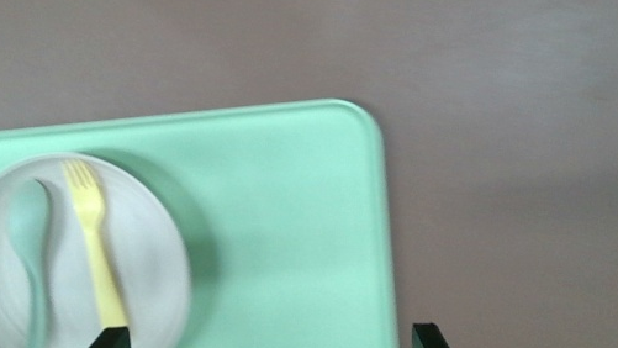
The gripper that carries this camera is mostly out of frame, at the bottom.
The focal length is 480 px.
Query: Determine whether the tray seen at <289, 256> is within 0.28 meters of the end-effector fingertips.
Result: yes
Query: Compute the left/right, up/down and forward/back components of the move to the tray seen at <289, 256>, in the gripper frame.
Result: right 0.001 meters, down 0.043 meters and forward 0.215 meters
